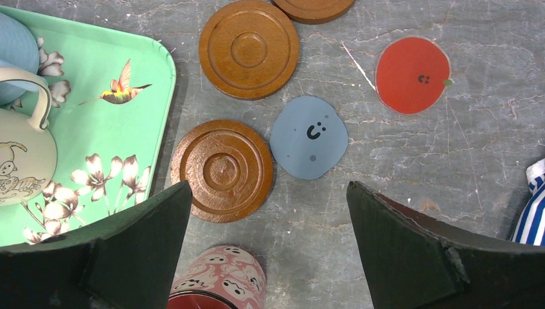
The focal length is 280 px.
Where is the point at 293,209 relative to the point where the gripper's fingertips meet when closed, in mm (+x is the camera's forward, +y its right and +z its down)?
(152, 26, 42)

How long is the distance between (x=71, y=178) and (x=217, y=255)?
192mm

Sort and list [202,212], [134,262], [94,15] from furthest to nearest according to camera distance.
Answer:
[94,15]
[202,212]
[134,262]

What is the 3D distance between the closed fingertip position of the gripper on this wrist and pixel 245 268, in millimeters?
135

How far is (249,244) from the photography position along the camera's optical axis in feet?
0.987

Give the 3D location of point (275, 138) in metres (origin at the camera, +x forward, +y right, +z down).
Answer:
(0.303, 0.005, -0.019)

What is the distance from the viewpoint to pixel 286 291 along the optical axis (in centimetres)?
29.7

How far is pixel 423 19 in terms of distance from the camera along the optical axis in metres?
0.307

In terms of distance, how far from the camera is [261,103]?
0.308 meters

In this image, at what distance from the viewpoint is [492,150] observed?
29.8cm

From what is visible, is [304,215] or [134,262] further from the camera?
[304,215]

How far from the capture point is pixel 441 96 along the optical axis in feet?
0.991

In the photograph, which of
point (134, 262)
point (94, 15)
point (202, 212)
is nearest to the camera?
point (134, 262)

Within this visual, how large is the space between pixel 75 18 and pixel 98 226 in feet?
1.122

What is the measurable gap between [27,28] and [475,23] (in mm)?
507

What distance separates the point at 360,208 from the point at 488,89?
27.9 cm

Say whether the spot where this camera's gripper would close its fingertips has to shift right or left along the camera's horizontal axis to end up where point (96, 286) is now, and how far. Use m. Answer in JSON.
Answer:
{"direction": "left", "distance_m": 0.043}

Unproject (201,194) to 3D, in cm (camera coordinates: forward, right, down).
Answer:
(29.7, -7.5, 4.2)

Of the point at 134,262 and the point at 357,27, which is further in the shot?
the point at 357,27

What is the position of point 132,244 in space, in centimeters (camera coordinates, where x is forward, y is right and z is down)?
(8.7, -4.4, 2.8)

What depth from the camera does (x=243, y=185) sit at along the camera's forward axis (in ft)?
0.969

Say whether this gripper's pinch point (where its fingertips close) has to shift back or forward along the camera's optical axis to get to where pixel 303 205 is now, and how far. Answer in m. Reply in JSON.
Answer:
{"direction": "forward", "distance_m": 0.151}

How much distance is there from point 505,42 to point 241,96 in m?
0.295

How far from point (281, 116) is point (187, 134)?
4.07 inches

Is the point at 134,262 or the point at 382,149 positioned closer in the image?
the point at 134,262

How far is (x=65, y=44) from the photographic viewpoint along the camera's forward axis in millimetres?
314

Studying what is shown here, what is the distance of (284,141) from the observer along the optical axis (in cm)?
30.2
